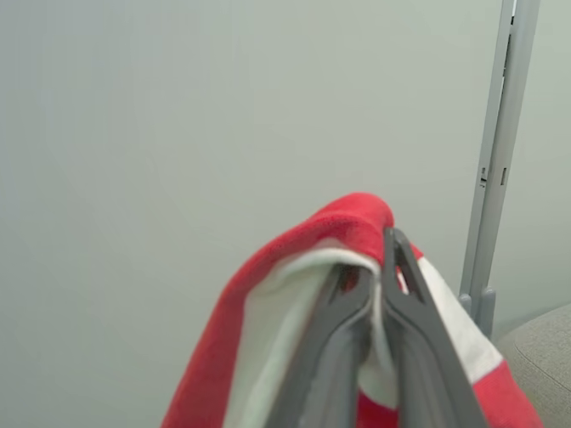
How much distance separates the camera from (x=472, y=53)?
2.054 feet

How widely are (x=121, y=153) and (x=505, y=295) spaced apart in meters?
0.777

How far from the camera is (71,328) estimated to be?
0.549 m

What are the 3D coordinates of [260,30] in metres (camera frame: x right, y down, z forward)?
(-0.028, -0.221, 0.510)

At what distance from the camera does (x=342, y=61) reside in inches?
21.96

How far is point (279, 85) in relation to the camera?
0.540 metres

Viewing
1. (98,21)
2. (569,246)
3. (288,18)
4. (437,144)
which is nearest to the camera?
(98,21)

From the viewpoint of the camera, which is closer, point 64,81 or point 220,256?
point 64,81

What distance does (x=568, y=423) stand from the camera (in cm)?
38.8

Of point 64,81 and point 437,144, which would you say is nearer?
point 64,81

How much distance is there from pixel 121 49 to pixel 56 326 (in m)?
0.332

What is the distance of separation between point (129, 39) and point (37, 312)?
330 millimetres

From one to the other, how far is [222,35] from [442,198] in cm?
43.6

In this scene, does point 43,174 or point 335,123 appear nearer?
point 43,174

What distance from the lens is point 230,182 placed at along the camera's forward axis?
1.834ft

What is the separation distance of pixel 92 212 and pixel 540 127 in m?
0.749

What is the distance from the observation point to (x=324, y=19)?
53.1 cm

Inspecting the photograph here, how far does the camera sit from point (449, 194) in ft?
2.289

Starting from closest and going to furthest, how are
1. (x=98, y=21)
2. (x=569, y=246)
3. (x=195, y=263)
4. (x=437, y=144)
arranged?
(x=98, y=21) → (x=195, y=263) → (x=437, y=144) → (x=569, y=246)

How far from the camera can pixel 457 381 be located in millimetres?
61

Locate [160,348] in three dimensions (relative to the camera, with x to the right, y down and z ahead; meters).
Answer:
(-0.166, 0.183, 0.597)

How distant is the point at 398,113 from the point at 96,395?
1.882 feet

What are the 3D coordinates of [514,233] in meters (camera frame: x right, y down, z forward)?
(0.469, 0.039, 0.781)
